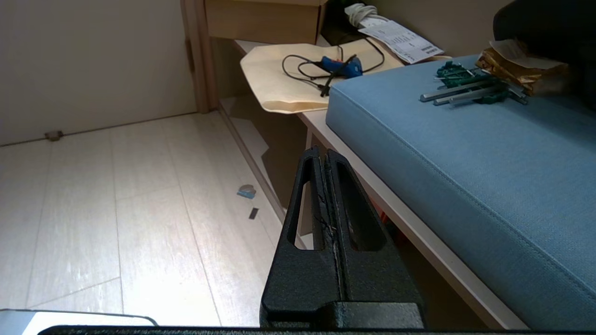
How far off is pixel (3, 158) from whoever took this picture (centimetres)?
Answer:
Depth: 105.9 centimetres.
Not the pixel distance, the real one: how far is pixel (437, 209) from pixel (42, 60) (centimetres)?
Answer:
It's about 128.3 centimetres.
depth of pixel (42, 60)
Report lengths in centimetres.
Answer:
It's about 100.3 centimetres away.
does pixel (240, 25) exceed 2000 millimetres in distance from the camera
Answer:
no
